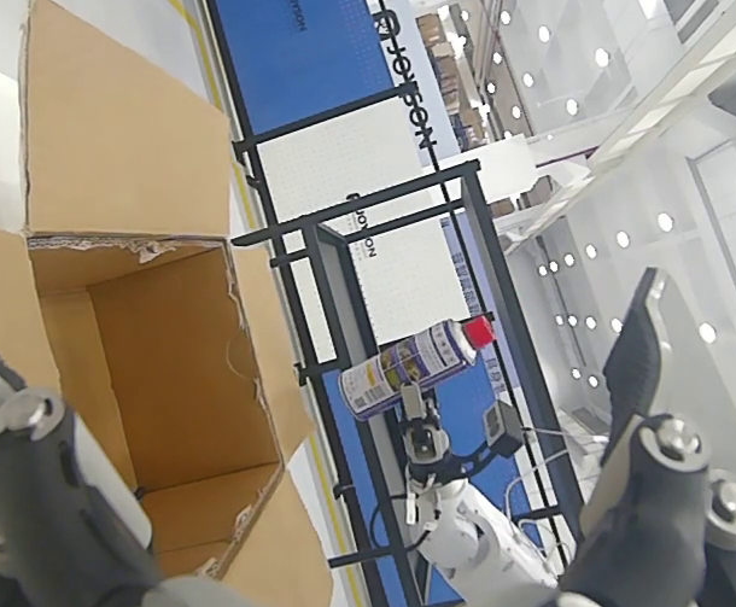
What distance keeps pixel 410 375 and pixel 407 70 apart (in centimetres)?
303.1

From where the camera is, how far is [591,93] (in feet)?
18.03

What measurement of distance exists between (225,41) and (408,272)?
1831 millimetres

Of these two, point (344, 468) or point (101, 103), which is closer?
point (101, 103)

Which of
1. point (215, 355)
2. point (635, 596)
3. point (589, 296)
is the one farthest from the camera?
point (589, 296)

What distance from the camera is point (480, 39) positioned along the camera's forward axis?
5.56 meters

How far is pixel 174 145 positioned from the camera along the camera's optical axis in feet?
1.44

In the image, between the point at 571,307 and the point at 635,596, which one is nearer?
the point at 635,596

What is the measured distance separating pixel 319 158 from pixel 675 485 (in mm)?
3416

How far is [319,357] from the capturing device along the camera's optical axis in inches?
137.50

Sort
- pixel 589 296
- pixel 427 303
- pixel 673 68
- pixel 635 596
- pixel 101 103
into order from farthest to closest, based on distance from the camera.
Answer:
pixel 589 296 > pixel 673 68 > pixel 427 303 > pixel 101 103 > pixel 635 596

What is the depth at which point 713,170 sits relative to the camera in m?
5.02

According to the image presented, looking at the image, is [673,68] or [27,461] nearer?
[27,461]

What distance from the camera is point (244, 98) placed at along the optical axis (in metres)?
3.43

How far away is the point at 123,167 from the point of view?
36.4 centimetres

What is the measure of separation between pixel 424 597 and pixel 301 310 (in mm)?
2373

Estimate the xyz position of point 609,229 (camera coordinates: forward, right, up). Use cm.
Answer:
(608.2, 256.5, 77.7)

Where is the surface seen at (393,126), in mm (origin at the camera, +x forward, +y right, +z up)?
(3309, 152, 1034)

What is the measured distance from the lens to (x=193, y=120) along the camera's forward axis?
0.47 metres

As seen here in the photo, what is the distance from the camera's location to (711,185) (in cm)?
506.2

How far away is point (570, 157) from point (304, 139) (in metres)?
3.35

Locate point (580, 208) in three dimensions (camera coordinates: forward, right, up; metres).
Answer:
(6.150, 2.288, 1.020)

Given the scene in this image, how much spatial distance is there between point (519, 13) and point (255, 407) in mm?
6058
